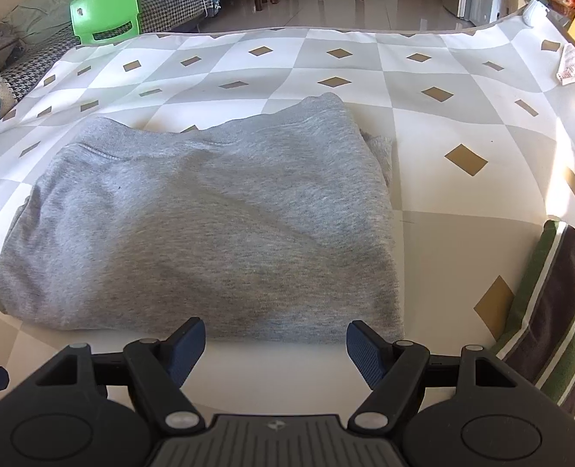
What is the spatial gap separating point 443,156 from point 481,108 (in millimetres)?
174

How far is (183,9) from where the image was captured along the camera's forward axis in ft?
4.539

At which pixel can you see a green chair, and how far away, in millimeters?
(109, 9), 736 millimeters

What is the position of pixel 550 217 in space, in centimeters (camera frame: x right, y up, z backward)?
(27.5, 2.1, -25.2)

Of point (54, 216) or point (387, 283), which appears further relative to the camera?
point (54, 216)

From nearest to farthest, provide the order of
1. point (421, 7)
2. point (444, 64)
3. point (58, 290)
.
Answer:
point (58, 290) < point (444, 64) < point (421, 7)

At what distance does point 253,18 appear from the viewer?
1.811 meters

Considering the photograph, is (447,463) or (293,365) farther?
(293,365)

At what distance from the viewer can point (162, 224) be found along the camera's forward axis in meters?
0.208

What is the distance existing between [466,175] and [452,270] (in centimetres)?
13.1

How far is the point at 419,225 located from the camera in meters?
0.266

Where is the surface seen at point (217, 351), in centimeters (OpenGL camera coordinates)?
(-4.8, -8.1, -20.7)

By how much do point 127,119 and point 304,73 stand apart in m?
0.314

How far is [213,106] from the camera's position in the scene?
425mm

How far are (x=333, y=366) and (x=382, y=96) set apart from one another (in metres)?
0.381

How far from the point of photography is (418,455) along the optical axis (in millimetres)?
44

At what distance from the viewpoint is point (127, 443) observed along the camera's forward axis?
0.044 m

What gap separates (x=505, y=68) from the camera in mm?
512
